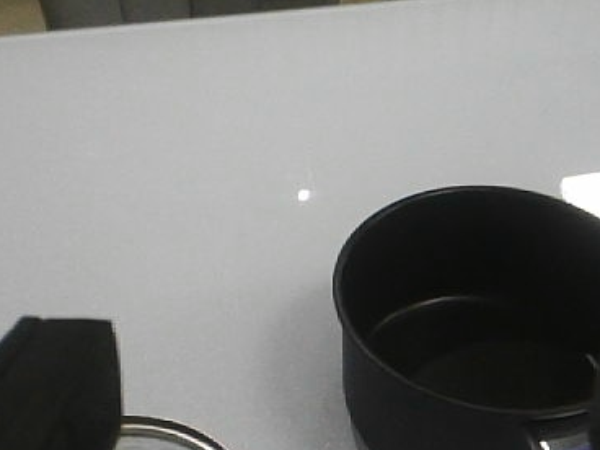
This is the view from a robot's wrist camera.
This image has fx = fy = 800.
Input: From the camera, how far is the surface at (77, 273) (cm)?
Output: 56.2 cm
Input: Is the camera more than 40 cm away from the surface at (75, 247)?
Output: yep
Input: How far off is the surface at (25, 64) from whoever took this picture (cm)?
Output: 80.3 cm
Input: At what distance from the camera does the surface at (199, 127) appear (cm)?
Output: 70.5 cm
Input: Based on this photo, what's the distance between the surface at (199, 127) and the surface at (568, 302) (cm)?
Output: 36.7 cm
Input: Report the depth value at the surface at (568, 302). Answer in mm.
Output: 467 mm
